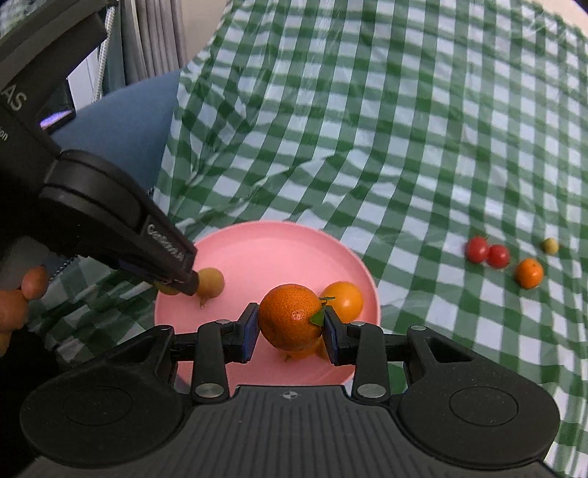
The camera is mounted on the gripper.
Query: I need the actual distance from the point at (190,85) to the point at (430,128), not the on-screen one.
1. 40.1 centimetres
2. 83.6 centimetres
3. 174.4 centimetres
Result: 1
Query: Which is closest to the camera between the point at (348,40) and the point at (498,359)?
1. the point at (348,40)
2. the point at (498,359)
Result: 2
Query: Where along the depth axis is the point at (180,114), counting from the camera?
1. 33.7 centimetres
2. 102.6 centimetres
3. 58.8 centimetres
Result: 1
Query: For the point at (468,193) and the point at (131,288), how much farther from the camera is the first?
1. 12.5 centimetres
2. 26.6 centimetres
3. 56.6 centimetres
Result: 1
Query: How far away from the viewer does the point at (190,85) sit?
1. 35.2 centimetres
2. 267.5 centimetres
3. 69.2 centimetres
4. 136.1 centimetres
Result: 1
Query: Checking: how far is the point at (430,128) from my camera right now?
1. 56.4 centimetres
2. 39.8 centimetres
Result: 2
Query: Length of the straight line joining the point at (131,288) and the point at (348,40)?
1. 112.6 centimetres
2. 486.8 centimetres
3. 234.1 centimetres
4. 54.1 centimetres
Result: 4
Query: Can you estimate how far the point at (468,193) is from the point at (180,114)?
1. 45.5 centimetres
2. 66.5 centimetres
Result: 1
